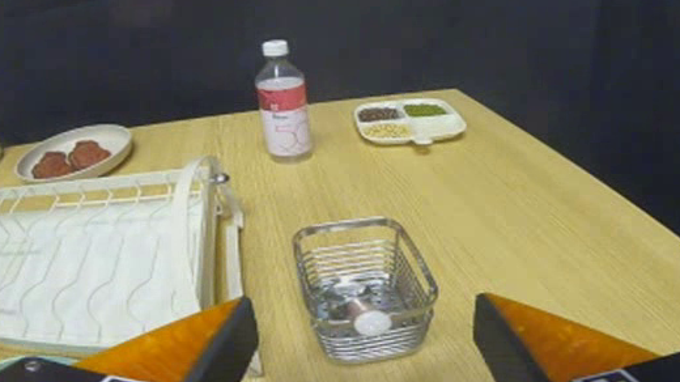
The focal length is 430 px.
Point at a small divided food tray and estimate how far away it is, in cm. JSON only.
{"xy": [417, 121], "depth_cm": 64.3}
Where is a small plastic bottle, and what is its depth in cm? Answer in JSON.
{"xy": [283, 101], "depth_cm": 51.2}
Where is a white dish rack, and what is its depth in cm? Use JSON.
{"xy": [56, 264], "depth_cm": 36.0}
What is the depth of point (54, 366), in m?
0.072
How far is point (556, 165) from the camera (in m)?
0.528
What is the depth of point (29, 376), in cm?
6.5
